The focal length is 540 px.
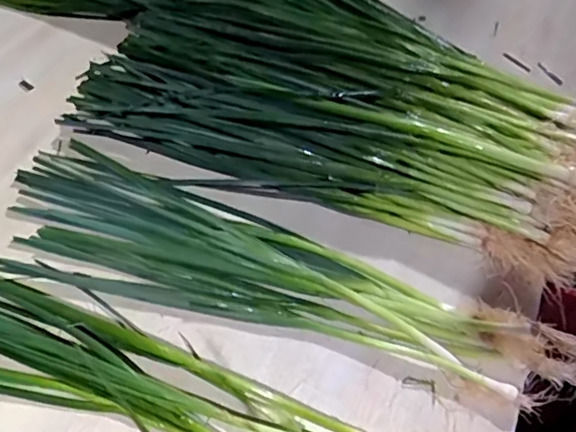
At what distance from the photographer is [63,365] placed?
1.835ft

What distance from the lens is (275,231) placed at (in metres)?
0.668

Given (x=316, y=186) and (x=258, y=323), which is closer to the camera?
(x=258, y=323)

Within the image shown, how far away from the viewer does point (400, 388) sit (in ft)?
1.888

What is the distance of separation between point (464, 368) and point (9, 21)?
911 millimetres

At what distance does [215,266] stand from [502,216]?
1.132 feet

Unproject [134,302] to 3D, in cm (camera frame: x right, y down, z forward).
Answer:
(-17.6, 9.9, 62.0)

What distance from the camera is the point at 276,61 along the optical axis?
770mm

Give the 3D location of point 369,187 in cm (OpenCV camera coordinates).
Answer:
(10.3, -3.6, 68.4)

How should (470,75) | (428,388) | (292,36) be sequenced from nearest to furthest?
1. (428,388)
2. (470,75)
3. (292,36)

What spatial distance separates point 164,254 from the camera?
2.101 feet

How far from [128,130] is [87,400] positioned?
375mm

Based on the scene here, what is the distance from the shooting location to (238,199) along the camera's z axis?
713 millimetres

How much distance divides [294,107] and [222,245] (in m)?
0.214

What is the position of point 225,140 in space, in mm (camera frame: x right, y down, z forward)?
(-83, -101, 722)

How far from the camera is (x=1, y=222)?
676mm

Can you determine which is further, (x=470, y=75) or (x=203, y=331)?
(x=470, y=75)

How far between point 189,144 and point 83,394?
0.348 meters

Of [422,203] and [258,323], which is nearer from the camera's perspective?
[258,323]

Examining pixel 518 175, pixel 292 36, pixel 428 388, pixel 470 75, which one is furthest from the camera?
pixel 292 36

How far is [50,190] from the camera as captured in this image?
0.704 m

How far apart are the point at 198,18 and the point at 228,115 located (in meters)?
0.221

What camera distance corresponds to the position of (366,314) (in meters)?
0.609
